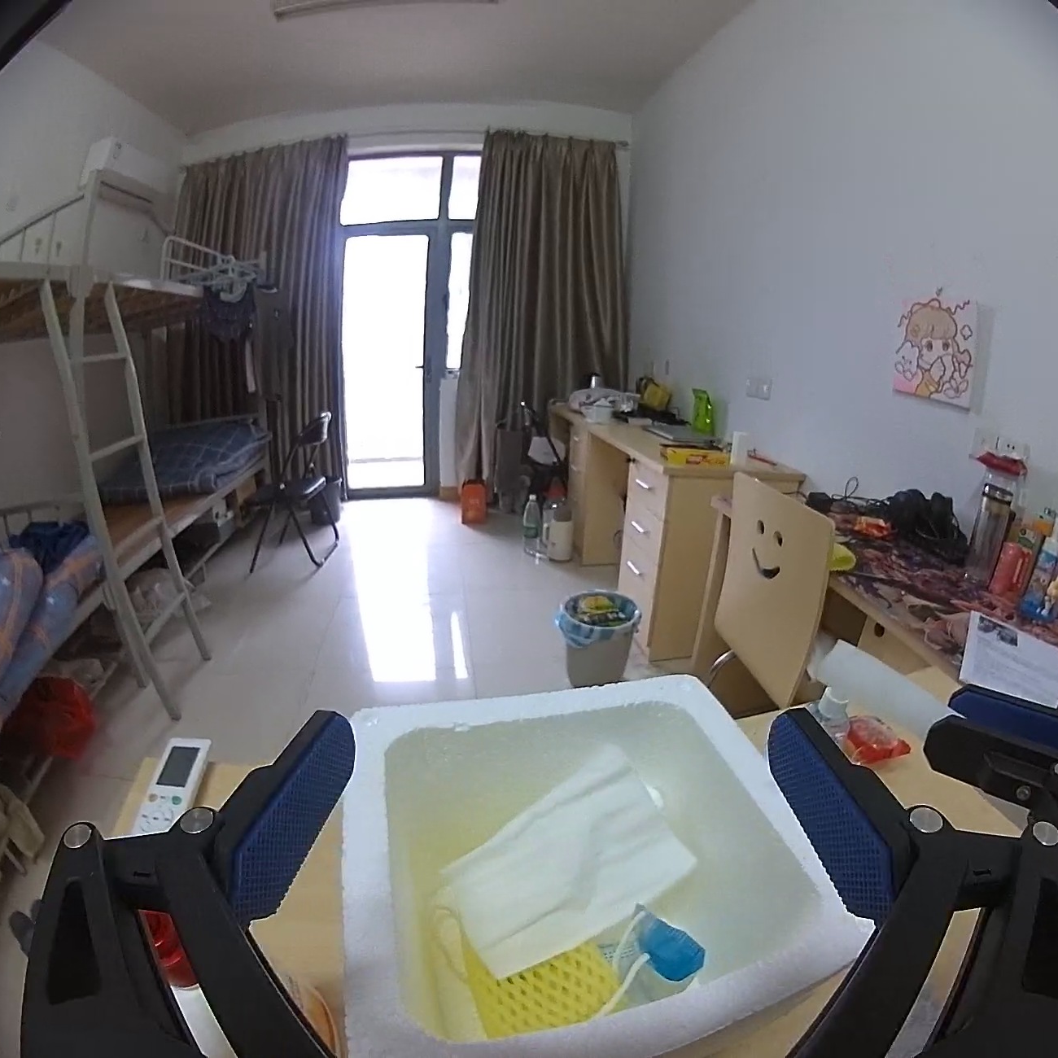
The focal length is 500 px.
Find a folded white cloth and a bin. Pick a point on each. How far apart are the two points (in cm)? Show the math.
Folded white cloth: pixel (571, 846), depth ≈ 21.7 cm
Bin: pixel (596, 636), depth ≈ 154.9 cm
Difference in the image plane ≈ 13.4 cm
Depth difference = 154.9 - 21.7 = 133.2 cm
Distance = sqrt(difference in the image plane^2 + depth difference^2) = sqrt(13.4^2 + 133.2^2) = 133.9 cm
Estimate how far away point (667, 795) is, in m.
0.240
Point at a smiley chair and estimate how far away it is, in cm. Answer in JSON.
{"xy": [771, 585], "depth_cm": 97.4}
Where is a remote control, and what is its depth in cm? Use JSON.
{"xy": [172, 782], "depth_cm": 29.2}
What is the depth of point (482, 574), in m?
2.484
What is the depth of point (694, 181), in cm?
207.3
